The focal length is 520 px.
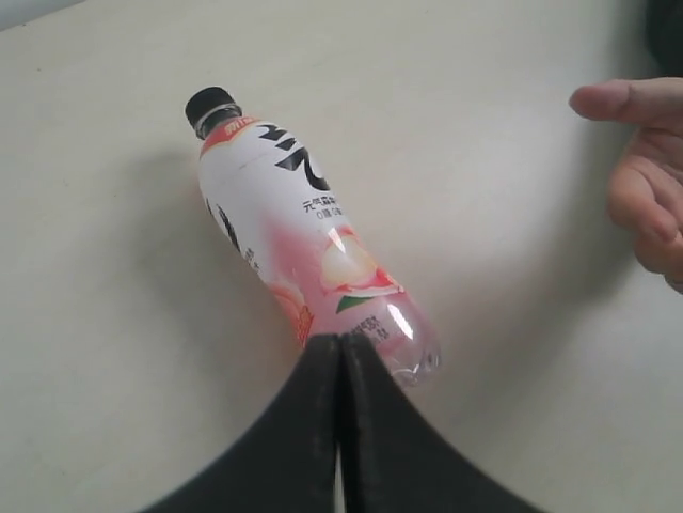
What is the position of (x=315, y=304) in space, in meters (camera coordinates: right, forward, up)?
(-0.012, 0.256, -0.035)

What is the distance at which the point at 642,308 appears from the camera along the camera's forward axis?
0.366m

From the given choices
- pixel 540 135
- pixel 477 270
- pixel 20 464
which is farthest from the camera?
pixel 540 135

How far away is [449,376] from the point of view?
0.314m

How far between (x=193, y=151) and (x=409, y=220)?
0.502ft

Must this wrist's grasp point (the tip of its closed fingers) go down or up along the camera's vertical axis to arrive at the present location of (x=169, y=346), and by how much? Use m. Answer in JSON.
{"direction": "down", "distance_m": 0.031}

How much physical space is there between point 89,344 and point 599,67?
0.470m

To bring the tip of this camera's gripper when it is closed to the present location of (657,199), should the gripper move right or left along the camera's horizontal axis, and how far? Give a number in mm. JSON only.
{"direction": "right", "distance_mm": 147}

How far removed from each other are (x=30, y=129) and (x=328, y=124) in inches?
7.66

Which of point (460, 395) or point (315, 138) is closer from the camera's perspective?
point (460, 395)

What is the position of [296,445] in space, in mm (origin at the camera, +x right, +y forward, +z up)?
(-6, 73, -29)

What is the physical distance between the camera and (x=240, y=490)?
0.202ft

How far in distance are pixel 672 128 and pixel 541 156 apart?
150 millimetres

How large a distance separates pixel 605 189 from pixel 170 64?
34.3cm

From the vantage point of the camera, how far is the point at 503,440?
302 mm

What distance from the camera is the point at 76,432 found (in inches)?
10.29

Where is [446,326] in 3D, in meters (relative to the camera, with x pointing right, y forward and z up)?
(0.067, 0.329, -0.059)

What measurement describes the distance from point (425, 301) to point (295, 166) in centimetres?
12.4

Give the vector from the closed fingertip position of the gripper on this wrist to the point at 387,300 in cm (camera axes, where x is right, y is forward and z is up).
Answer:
(2.2, 13.4, -0.1)

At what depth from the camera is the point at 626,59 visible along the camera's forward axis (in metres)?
0.498

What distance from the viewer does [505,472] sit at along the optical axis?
0.294 m

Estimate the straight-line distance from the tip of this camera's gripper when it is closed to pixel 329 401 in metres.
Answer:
0.033

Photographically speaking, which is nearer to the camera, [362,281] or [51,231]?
[362,281]

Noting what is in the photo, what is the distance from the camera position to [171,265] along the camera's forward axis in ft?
1.022

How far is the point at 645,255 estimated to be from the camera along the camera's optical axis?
243mm

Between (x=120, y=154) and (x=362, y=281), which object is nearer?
(x=362, y=281)

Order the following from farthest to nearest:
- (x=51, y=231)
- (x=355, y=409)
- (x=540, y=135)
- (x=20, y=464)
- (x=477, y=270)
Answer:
(x=540, y=135)
(x=477, y=270)
(x=51, y=231)
(x=20, y=464)
(x=355, y=409)
